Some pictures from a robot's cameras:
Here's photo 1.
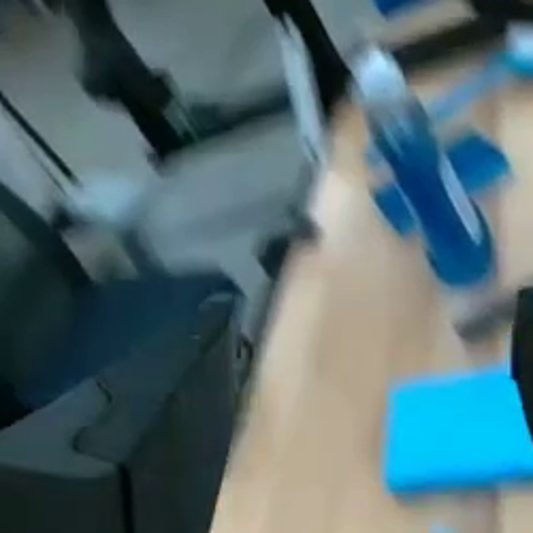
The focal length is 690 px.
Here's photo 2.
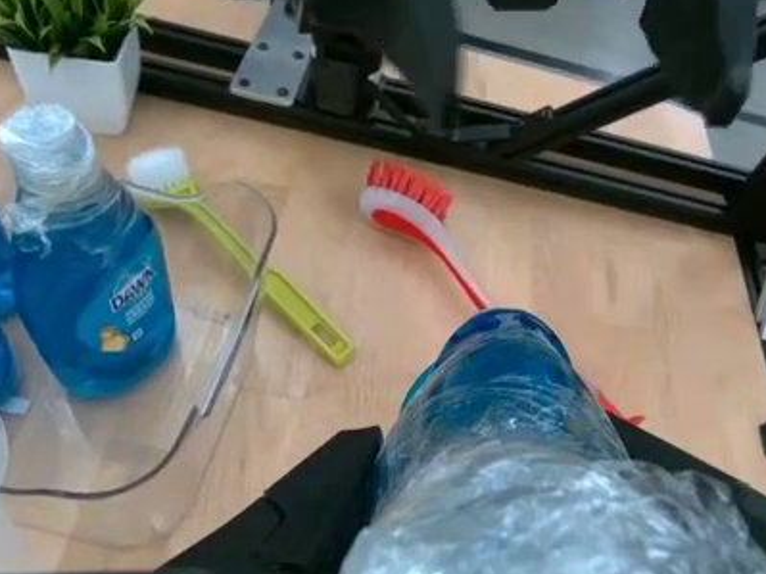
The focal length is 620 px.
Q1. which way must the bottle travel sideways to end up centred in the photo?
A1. right

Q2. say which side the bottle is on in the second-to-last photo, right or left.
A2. right

